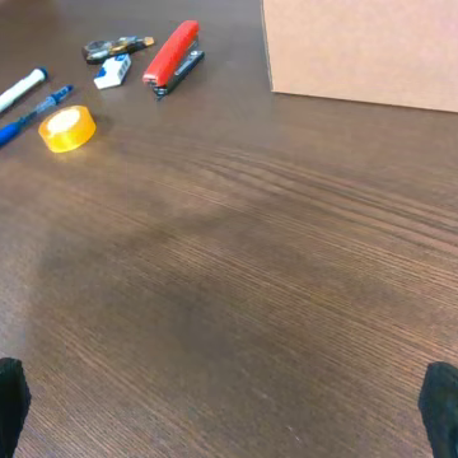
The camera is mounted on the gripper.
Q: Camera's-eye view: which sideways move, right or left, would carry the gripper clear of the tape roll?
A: right
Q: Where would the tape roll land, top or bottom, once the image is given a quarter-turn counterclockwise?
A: bottom
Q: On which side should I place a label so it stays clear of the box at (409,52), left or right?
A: left
